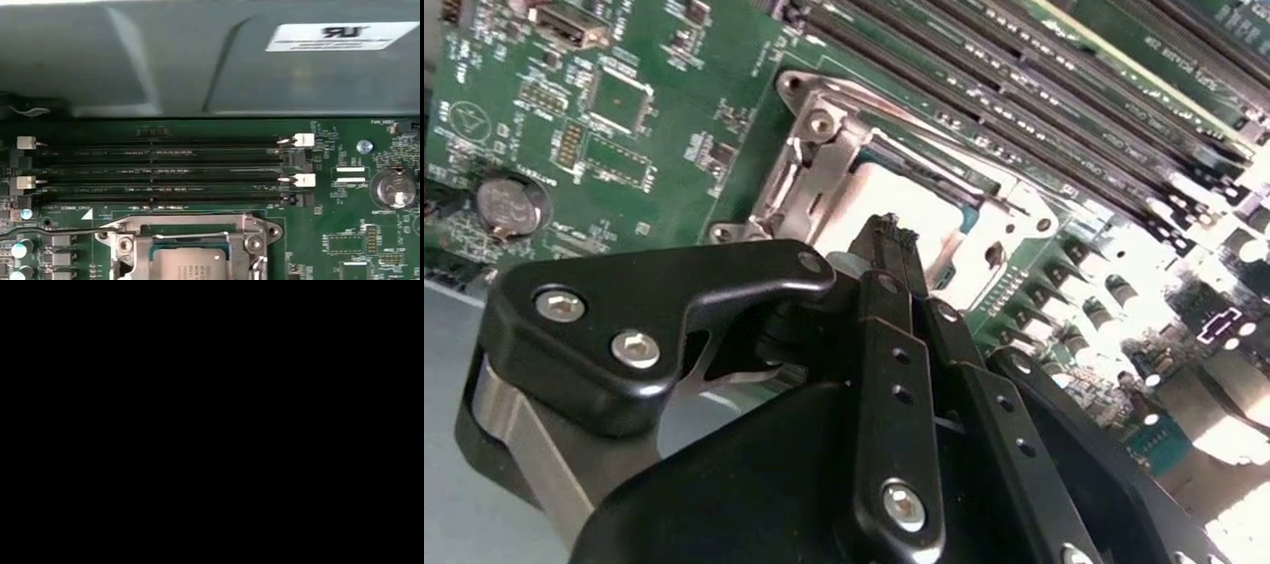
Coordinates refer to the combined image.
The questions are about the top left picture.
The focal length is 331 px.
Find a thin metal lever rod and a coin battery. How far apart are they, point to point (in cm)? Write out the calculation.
Thin metal lever rod: at (38, 229), depth: about 18.2 cm
Coin battery: at (392, 188), depth: about 17.8 cm
Difference across the image: about 19.6 cm
Depth difference = 18.2 - 17.8 = 0.4 cm
Distance = sqrt(difference across the image^2 + depth difference^2) = sqrt(19.6^2 + 0.4^2) = 19.6 cm
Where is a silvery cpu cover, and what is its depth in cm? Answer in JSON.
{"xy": [126, 276], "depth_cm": 17.2}
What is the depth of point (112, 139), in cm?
18.5
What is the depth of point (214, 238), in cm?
17.9
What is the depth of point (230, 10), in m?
0.064
